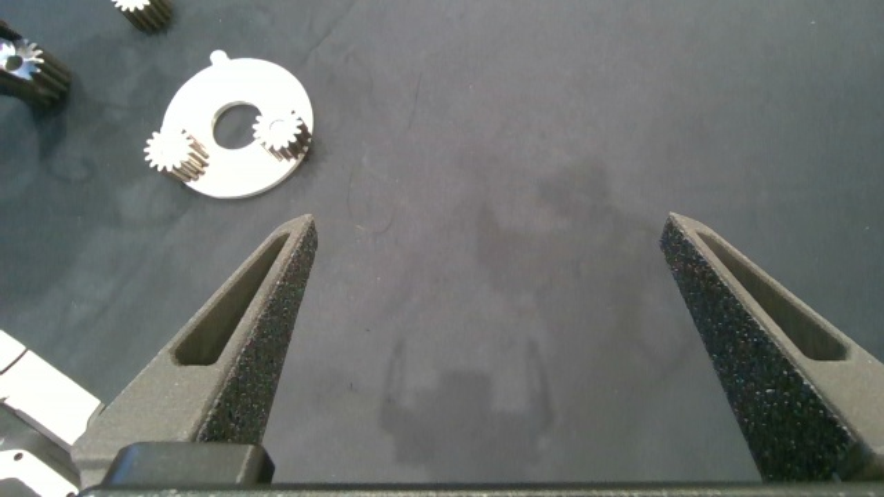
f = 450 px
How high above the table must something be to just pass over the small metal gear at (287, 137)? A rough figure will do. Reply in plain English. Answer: Its top is 4cm up.
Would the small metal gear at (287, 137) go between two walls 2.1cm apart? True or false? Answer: false
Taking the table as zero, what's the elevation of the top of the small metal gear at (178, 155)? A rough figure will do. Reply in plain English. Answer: Its top is 4cm up.
